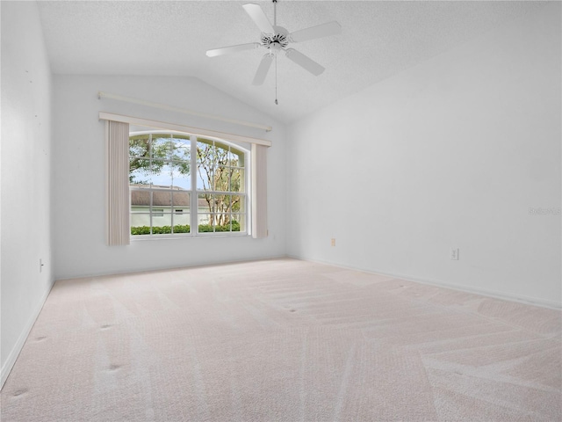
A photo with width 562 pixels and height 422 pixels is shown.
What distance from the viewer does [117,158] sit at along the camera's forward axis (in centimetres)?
419

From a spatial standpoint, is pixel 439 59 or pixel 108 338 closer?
pixel 108 338

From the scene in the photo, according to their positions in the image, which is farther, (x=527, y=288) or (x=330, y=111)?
(x=330, y=111)

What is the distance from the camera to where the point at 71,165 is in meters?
3.97

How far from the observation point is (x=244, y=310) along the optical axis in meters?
2.63

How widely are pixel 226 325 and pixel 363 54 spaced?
335 cm

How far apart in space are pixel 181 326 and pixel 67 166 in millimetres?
3015

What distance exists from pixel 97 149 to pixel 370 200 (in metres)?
3.84

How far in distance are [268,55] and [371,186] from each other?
2.28m

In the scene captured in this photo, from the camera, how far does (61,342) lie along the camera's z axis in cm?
198

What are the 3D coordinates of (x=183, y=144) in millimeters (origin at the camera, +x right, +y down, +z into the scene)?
(-1580, -1079, 4930)

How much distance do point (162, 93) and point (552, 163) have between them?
481cm

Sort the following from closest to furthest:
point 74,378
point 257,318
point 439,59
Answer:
1. point 74,378
2. point 257,318
3. point 439,59

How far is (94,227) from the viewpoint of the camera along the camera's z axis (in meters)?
4.09

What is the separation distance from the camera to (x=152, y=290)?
10.9 feet

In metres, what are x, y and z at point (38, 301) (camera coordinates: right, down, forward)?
(-2.07, 0.77, 2.58)

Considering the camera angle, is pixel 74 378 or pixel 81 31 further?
pixel 81 31

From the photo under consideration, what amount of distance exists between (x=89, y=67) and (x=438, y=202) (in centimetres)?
464

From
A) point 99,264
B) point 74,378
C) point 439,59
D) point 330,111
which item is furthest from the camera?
point 330,111

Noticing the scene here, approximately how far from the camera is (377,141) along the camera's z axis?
4.19 metres

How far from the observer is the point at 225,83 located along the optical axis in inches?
191

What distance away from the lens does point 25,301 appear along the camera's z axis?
2.09 meters

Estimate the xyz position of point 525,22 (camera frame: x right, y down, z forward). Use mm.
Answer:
(2261, -1741, 2799)
